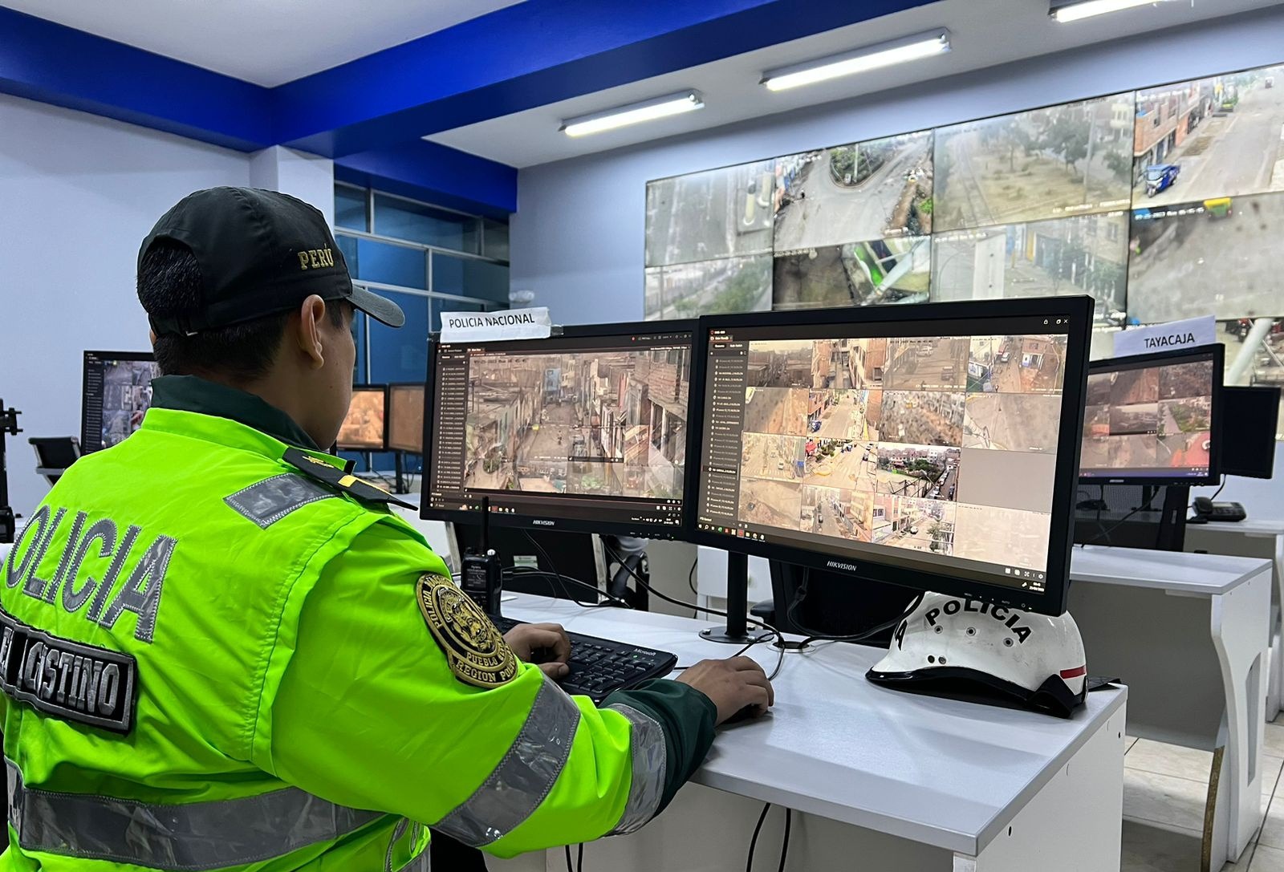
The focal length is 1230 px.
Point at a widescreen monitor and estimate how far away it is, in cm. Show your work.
Position in the image: (899, 444)
Opposite edges: (703, 431), (1076, 455)
Apparent size = sqrt((1076 - 703)^2 + (455 - 431)^2) = 374 px
Physical size: about 47.6 cm
Depth = focal length * physical size / apparent size = 1230 * 47.6 / 374 = 156.5 cm
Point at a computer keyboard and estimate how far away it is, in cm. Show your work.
Position in the image: (605, 664)
Opposite edges: (494, 624), (667, 675)
Apparent size = sqrt((667 - 494)^2 + (675 - 624)^2) = 180 px
Physical size: about 23.2 cm
Depth = focal length * physical size / apparent size = 1230 * 23.2 / 180 = 158.5 cm
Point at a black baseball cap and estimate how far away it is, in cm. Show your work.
Position in the image: (257, 260)
Opposite edges: (149, 234), (404, 314)
Apparent size = sqrt((404 - 149)^2 + (314 - 234)^2) = 267 px
Physical size: about 27.7 cm
Depth = focal length * physical size / apparent size = 1230 * 27.7 / 267 = 127.6 cm
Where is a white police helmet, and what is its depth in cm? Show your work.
Position in the image: (986, 653)
Opposite edges: (891, 640), (1086, 668)
Apparent size = sqrt((1086 - 891)^2 + (668 - 640)^2) = 197 px
Physical size: about 24.0 cm
Depth = focal length * physical size / apparent size = 1230 * 24.0 / 197 = 149.8 cm
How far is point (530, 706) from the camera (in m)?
1.162
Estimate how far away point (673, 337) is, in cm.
189.7
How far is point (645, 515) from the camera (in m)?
1.915
